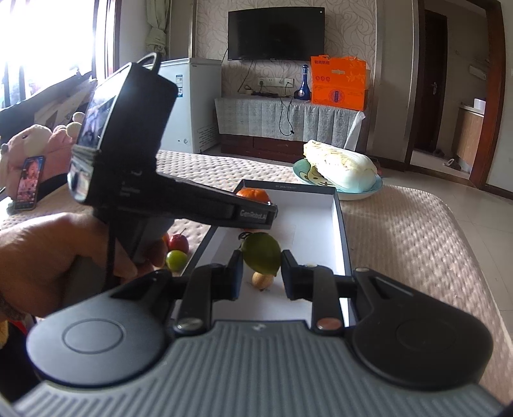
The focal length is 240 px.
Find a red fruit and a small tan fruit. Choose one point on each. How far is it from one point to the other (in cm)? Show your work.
Red fruit: pixel (179, 243), depth ~ 30.6 cm
Small tan fruit: pixel (262, 281), depth ~ 25.5 cm
Difference in the image plane ~ 11.6 cm
Depth difference = 30.6 - 25.5 = 5.1 cm
Distance = sqrt(difference in the image plane**2 + depth difference**2) = sqrt(11.6**2 + 5.1**2) = 12.7 cm
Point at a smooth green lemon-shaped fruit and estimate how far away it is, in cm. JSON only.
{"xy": [261, 253], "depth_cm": 14.1}
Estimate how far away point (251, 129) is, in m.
1.96
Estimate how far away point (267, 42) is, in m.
1.86
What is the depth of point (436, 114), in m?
2.51
